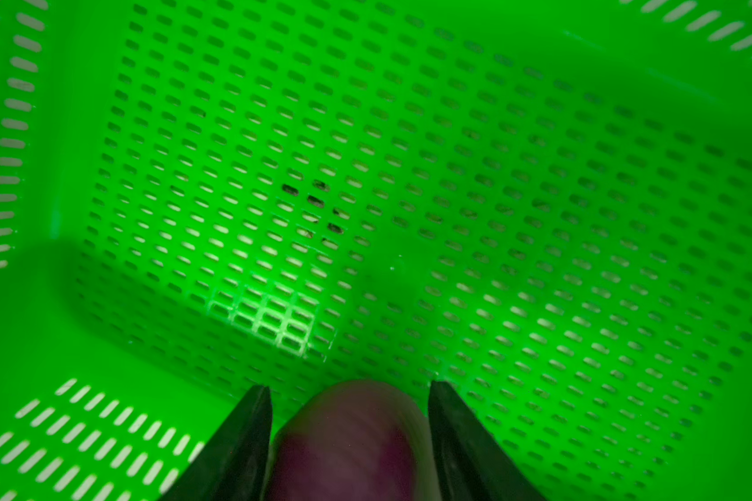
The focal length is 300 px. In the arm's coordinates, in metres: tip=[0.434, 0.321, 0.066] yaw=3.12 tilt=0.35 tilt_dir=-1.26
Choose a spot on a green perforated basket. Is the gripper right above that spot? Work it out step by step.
Green perforated basket: pixel (299, 180)
Spot straight below the gripper: (354, 333)
Error right in the picture ~ -0.022 m
Error up in the picture ~ 0.064 m
Picture right, in the arm's axes = (cos(yaw), sin(yaw)) = (cos(3.12), sin(3.12)) = (-1.000, 0.022)
Picture up, in the arm's axes = (-sin(yaw), cos(yaw)) = (-0.022, -1.000)
Move = error right * picture right + error up * picture up = -0.022 * (-1.000, 0.022) + 0.064 * (-0.022, -1.000) = (0.021, -0.064) m
Target = tip + move = (0.434, 0.321) + (0.021, -0.064) = (0.455, 0.257) m
Distance to move = sqrt(0.021**2 + (-0.064)**2) = 0.067 m
Lined up (within 0.02 m)? 0.067 >= 0.02, so no
